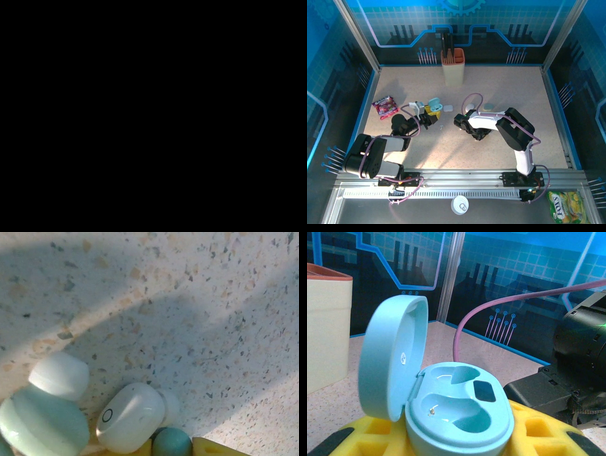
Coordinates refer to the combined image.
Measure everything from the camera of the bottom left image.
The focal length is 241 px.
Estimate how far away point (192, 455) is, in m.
0.084
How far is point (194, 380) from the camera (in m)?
0.093
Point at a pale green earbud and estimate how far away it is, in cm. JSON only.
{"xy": [43, 423], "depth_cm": 5.0}
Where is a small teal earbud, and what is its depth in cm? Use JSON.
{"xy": [171, 453], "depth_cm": 8.2}
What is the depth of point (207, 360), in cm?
9.2
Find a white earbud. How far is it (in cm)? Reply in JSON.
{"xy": [131, 417], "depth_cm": 6.6}
